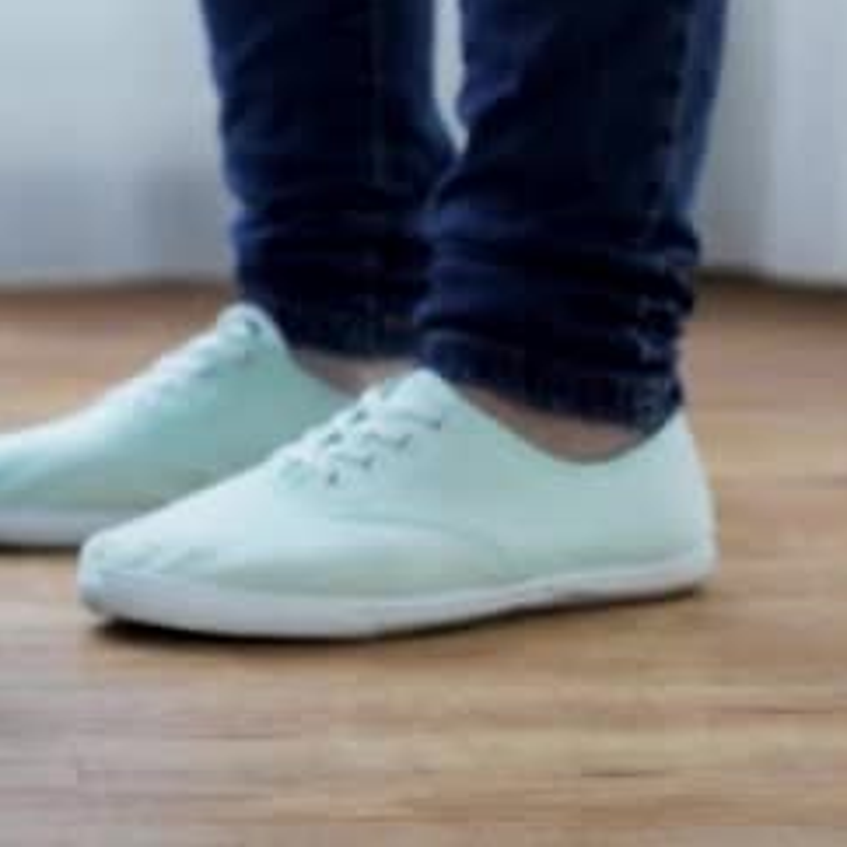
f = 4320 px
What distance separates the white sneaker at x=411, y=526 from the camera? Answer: 1.65 m.
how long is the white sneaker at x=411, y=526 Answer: 0.24 m.
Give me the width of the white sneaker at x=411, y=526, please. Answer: 0.09 m.
